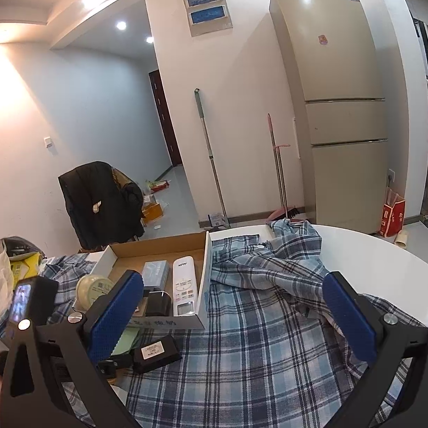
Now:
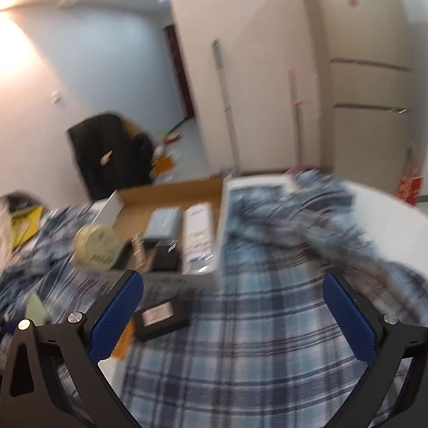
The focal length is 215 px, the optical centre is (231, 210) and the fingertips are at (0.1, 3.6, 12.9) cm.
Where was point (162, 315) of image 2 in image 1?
[157, 351]
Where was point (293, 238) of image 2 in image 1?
[266, 281]
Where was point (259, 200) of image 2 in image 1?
[238, 249]
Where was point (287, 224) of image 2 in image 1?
[261, 270]
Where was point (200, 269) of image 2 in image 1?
[187, 312]
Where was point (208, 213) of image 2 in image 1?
[193, 264]
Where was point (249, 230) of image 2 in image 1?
[229, 277]
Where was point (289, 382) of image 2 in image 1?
[266, 401]
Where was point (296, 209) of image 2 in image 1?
[269, 256]
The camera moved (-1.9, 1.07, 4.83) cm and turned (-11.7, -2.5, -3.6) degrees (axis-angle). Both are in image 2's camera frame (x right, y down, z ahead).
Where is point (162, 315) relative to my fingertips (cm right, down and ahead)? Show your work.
Match in image 1: (157, 351)
Lens distortion: too large to triangulate
Depth by eye ≈ 20.7 cm
Right of the camera ≈ -7.5 cm
Down from the camera ≈ 11.6 cm
From the fingertips = (right, down, depth) - fingertips = (-7.5, 11.6, 20.7) - (0.1, 3.6, 12.9) = (-7.6, 8.0, 7.8) cm
Would the fingertips close on that exact spot? no
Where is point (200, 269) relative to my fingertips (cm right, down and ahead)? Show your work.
Match in image 1: (187, 312)
Lens distortion: too large to triangulate
Depth by eye ≈ 25.2 cm
Right of the camera ≈ -3.7 cm
Down from the camera ≈ 7.2 cm
From the fingertips = (right, down, depth) - fingertips = (-3.7, 7.2, 25.2) - (0.1, 3.6, 12.9) = (-3.8, 3.6, 12.3) cm
Would the fingertips close on that exact spot? no
